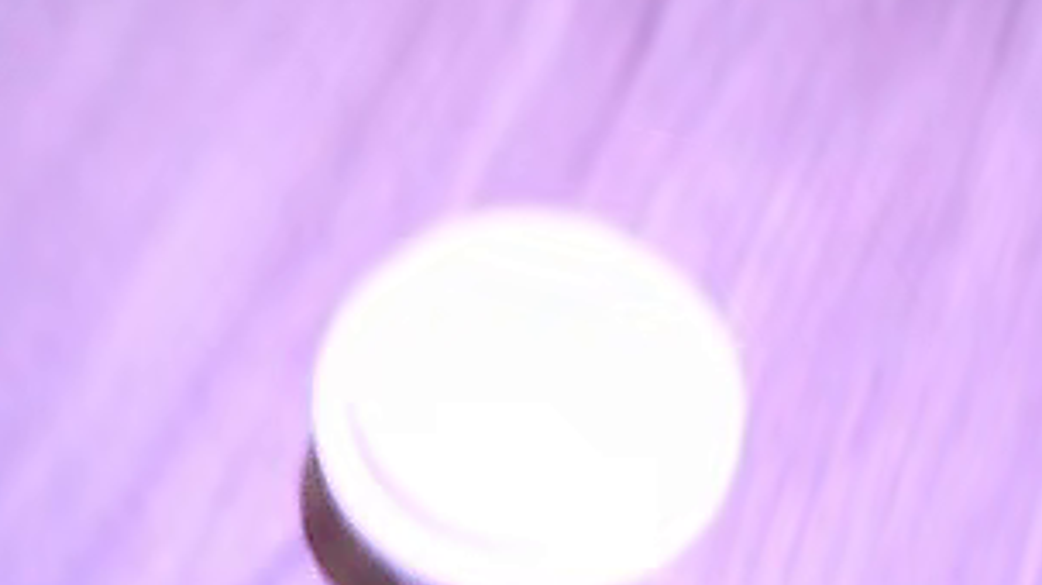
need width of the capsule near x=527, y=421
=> 4 cm.
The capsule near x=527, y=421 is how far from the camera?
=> 13 cm.
